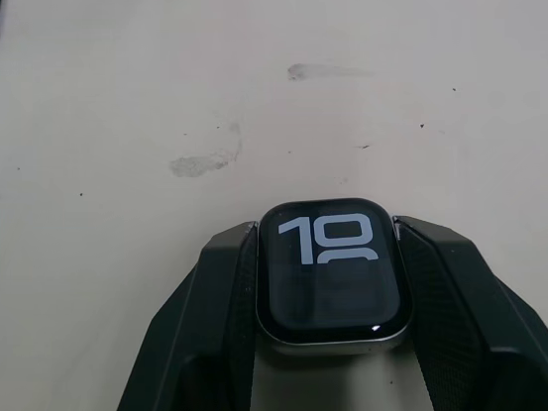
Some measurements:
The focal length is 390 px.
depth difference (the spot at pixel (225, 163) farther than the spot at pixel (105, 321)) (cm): 2
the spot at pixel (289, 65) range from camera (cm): 14
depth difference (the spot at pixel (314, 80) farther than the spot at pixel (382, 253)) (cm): 5
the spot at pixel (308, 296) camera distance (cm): 8
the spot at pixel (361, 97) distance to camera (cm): 13
